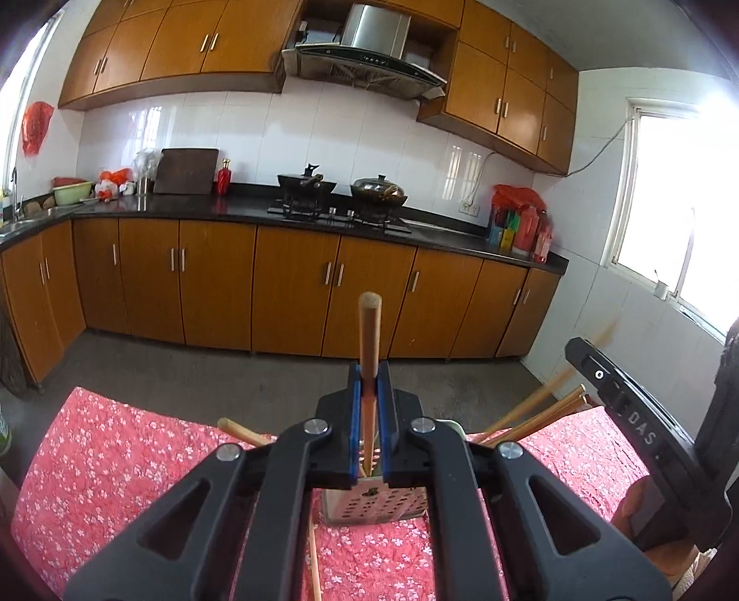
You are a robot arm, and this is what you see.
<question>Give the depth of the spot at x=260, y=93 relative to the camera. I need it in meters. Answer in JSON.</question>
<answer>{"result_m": 1.339}</answer>
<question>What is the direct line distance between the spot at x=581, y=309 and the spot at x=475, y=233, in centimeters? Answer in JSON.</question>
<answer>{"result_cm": 100.7}</answer>
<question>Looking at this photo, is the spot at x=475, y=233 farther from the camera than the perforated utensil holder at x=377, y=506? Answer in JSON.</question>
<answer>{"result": true}</answer>
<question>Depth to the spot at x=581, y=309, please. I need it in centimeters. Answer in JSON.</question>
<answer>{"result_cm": 154.4}</answer>
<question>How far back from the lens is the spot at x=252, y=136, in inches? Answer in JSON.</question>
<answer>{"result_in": 57.4}</answer>
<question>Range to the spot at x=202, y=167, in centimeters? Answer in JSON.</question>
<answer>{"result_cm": 140.8}</answer>
